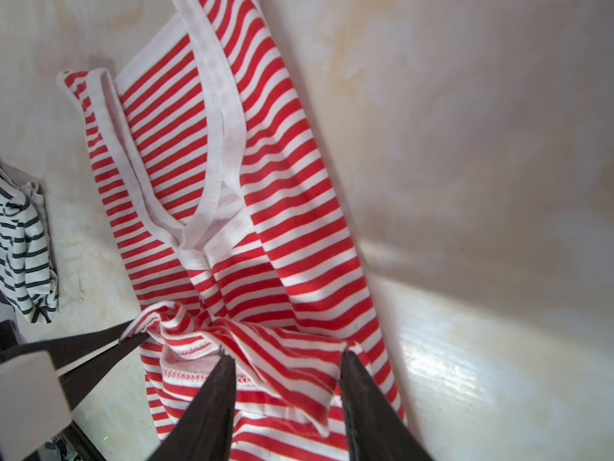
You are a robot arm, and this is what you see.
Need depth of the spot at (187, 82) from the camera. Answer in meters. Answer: 0.147 m.
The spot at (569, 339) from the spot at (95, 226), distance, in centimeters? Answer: 33.9 cm.
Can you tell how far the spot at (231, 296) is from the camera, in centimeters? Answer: 15.8 cm.
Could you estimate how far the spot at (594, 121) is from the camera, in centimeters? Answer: 8.6 cm.
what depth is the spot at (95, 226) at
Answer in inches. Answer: 9.6 in.
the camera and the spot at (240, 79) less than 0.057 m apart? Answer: No.
